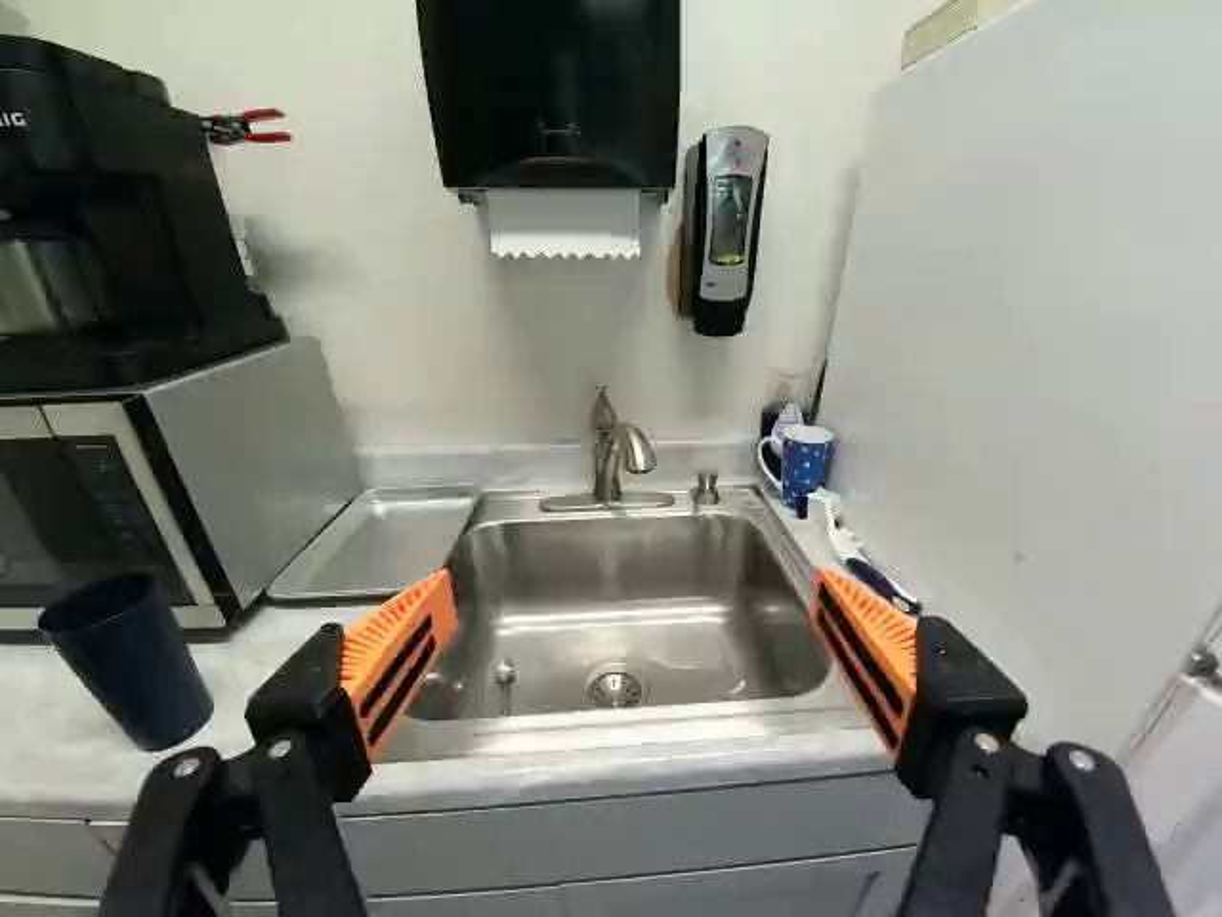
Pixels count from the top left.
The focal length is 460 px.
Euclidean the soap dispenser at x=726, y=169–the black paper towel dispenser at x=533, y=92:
30 centimetres
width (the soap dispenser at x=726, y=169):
12 centimetres
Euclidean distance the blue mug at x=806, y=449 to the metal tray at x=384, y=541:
75 centimetres
